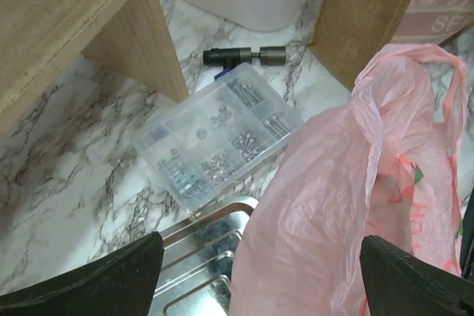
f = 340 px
Q: On which side should I place a label so it stays clear of the bag at pixel (370,167), right or left?
A: left
Q: Suppose the lens faces south horizontally: is the bag at pixel (370,167) more to the east or west of the image centre?
A: west
